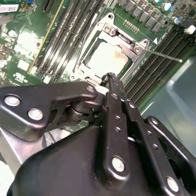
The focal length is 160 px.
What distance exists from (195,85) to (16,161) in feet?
0.66

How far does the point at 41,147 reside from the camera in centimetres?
7.4

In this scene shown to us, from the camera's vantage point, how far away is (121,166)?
0.07m

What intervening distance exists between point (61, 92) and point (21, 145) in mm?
38

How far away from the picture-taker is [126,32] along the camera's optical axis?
203 mm

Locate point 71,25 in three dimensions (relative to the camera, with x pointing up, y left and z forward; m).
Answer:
(0.089, 0.033, 0.197)

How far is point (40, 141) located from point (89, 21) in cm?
16.6

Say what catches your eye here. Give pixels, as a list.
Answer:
- thin lever wire [162, 55]

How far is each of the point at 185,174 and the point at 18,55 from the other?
8.94 inches

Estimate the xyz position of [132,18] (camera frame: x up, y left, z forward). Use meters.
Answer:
(0.097, -0.043, 0.196)

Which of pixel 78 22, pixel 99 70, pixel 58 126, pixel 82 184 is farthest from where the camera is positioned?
pixel 99 70

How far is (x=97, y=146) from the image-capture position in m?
0.08

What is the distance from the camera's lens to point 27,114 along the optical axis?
7.1 cm

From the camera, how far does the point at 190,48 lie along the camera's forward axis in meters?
0.21

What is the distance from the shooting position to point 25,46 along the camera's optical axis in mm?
213

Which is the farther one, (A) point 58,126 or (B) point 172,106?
(B) point 172,106

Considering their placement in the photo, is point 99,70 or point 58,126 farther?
point 99,70

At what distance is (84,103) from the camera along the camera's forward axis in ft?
0.36
